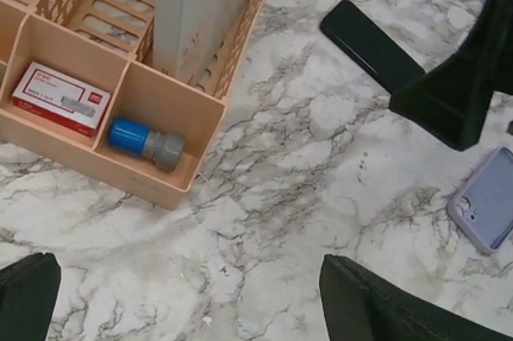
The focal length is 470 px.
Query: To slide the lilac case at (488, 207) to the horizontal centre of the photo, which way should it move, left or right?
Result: Left
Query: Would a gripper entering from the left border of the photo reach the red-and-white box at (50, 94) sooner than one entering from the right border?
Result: Yes
